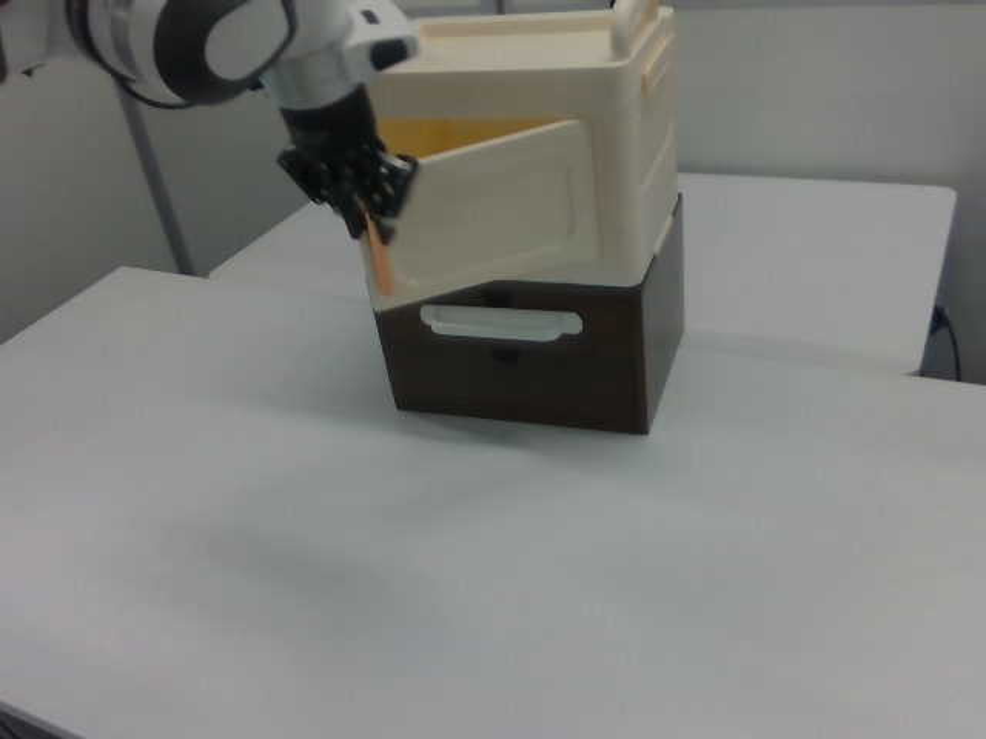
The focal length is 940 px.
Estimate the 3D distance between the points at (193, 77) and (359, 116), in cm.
17.7
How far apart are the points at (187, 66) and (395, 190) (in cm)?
24.3
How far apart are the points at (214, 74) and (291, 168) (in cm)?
22.9
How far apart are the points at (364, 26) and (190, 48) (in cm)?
17.1
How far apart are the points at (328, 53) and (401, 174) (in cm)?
13.0
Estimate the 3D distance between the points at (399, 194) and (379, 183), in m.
0.036
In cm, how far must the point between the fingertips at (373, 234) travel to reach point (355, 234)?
1.8
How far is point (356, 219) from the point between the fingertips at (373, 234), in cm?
2.3
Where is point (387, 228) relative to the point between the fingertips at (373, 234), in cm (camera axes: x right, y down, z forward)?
1.7, -0.2, -2.7
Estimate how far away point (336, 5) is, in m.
0.712
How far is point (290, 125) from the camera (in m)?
0.783
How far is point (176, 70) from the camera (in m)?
0.625
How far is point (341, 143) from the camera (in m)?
0.786
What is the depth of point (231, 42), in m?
0.631
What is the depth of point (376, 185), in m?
0.857
